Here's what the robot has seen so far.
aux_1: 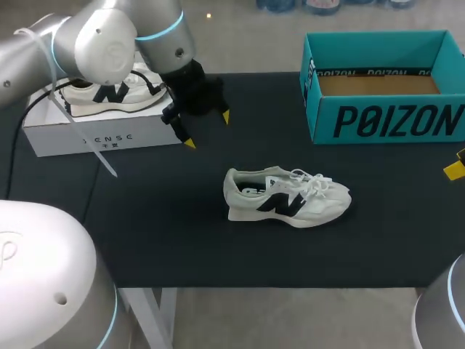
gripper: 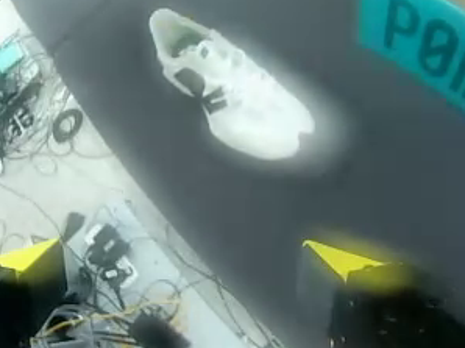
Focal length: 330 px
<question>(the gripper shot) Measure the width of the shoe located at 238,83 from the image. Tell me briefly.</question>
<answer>The shoe located at 238,83 is roughly 95 millimetres across.</answer>
